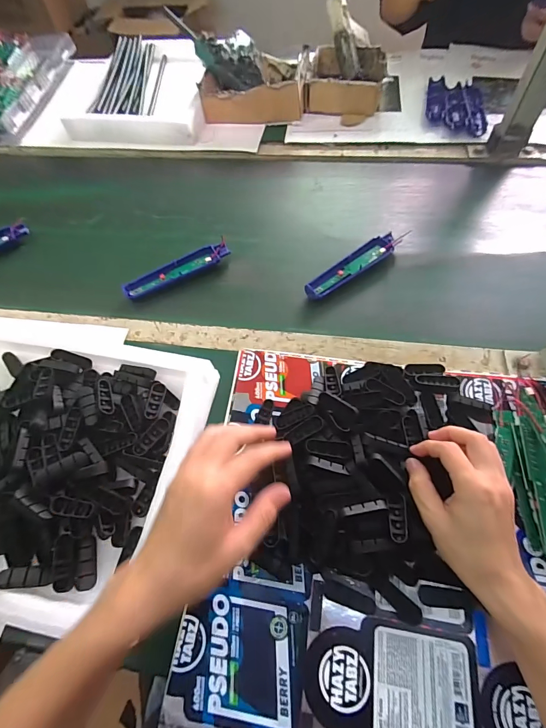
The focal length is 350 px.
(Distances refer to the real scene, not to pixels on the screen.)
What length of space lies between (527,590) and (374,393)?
209 millimetres

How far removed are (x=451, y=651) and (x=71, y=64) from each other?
1439 millimetres

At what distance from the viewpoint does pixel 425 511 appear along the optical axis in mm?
324

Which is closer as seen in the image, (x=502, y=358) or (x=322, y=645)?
(x=322, y=645)

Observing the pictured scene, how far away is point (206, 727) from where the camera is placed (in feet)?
0.95

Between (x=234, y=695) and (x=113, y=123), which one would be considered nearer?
(x=234, y=695)

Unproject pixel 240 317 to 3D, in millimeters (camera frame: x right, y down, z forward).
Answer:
(-51, -72, 546)

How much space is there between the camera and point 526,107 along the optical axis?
22.54 inches

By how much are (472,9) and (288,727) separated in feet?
4.31

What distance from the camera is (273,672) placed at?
0.31 metres

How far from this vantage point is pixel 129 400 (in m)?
0.41

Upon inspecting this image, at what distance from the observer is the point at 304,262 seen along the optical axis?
559 millimetres

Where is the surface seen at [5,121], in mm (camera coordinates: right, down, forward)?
(-620, -562, 808)

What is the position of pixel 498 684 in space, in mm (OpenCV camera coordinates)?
(189, 268, 291)

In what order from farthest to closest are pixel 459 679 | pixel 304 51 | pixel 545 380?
pixel 304 51, pixel 545 380, pixel 459 679

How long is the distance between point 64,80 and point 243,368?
3.363 ft

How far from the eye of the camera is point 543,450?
362mm

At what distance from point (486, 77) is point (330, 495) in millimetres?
1004

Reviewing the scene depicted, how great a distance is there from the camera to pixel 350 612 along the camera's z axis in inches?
12.77

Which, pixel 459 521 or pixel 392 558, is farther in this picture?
pixel 392 558

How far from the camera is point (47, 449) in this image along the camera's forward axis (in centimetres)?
38.1

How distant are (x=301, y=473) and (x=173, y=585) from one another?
0.16 m

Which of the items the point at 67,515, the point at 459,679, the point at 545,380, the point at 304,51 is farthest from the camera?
the point at 304,51
